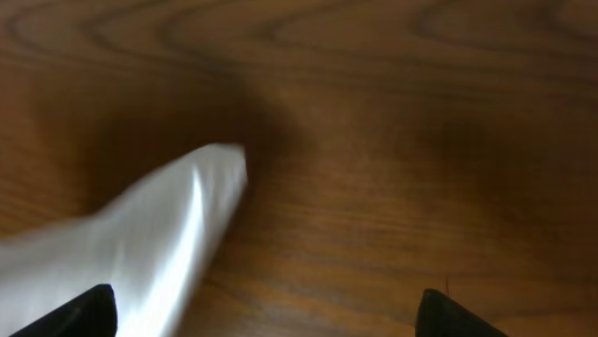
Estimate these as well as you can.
[request] Length of the straight line joining the point at (117, 14) and the point at (445, 96)?
[A] 0.550 m
[B] 0.889 m
[C] 1.437 m
[D] 0.340 m
[reply] D
[request] is the camera less than 0.2 m away from the point at (202, 320)
[A] Yes
[B] No
[reply] B
[request] depth from camera for the point at (251, 91)
[A] 0.616 m
[B] 0.343 m
[C] 0.191 m
[reply] B
[request] Camera-to-point at (36, 217) range?
[A] 1.047 m
[B] 0.595 m
[C] 0.338 m
[reply] C
[request] Depth check: which is nearer the camera, the point at (117, 14) or the point at (333, 299)?
[A] the point at (333, 299)
[B] the point at (117, 14)
[reply] A
